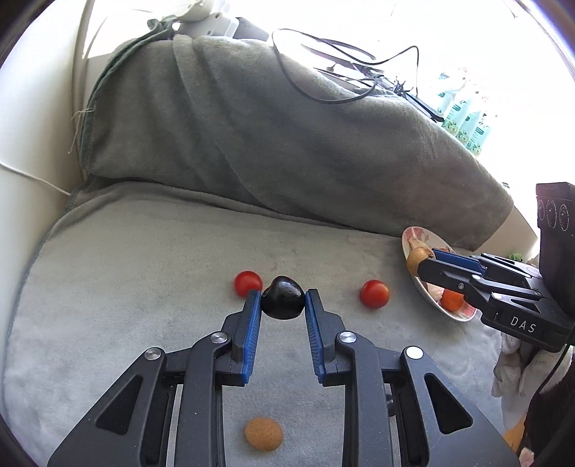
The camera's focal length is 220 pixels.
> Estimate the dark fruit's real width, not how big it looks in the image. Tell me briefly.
About 23 millimeters across.
